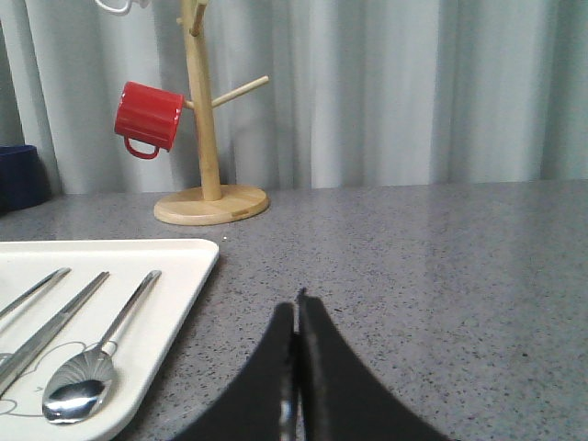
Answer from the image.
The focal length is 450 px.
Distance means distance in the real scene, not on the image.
Compute the norm of the vector from the spot at pixel [349, 339] to the spot at pixel [409, 333]. No need to be exact. ~0.04 m.
Compute the norm of the vector from the spot at pixel [24, 243] to the spot at pixel [355, 286]. No need to be exact. ~0.34 m.
Compute the norm of the vector from the spot at pixel [408, 123] to the spot at pixel [273, 289]. No need to be exact. ~0.38 m.
State how much farther from the camera the spot at pixel [273, 289] is than the spot at pixel [409, 333]. No need to be exact. ~0.07 m.
Need depth of the spot at pixel [55, 31] from the camera. No need to be exact. ~0.63 m.
If I'm looking through this camera, how far away is the spot at pixel [355, 286]? No need to be exact. ~0.38 m.
Checking: how far is the spot at pixel [349, 339] from my camera right now? No need to be exact. ~0.31 m.
